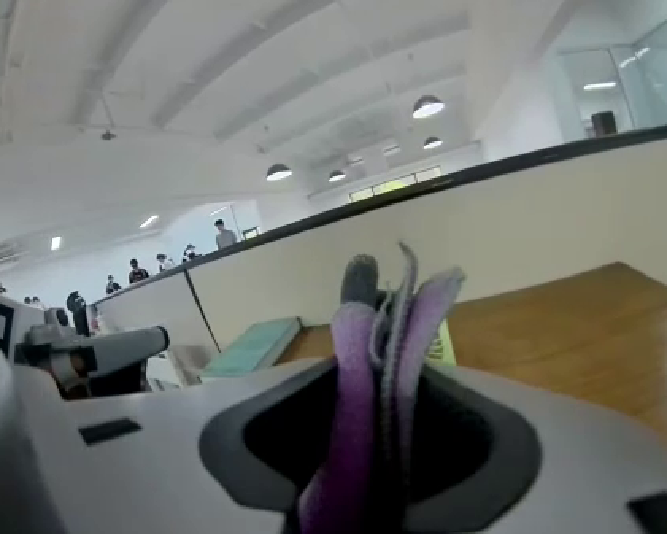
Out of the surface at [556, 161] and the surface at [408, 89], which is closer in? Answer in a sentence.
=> It's the surface at [556, 161].
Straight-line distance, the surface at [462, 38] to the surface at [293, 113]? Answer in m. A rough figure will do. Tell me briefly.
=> Estimated: 3.6 m.
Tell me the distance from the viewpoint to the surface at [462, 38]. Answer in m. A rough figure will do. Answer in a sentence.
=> Its depth is about 2.7 m.
